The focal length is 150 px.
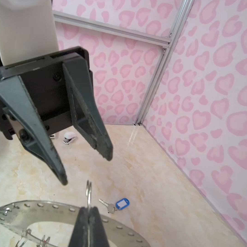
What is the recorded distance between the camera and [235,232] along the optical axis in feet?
1.766

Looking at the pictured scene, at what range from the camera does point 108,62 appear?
2.404ft

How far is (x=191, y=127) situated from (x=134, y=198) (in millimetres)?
372

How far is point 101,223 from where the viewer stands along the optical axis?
0.076 metres

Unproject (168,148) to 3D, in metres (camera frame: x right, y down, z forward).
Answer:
(0.199, 0.112, 0.787)

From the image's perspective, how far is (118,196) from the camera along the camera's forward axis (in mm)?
472

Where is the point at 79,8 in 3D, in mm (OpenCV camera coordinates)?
(-172, -416, 584)

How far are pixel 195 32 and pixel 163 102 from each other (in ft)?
0.950

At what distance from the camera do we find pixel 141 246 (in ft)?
0.383

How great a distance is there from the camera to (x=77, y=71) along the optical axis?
4.72 inches

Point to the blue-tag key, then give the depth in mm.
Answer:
(121,203), 453 mm

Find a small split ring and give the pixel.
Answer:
[89,194]

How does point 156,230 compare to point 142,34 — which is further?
point 142,34

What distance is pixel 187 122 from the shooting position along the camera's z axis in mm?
716

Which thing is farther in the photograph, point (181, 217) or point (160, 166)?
point (160, 166)

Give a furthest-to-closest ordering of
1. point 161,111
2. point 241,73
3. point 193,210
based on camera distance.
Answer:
1. point 161,111
2. point 241,73
3. point 193,210

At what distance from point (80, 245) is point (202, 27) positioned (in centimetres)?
80.4

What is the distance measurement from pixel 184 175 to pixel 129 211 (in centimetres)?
31.2

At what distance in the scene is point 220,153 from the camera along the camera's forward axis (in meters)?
0.606
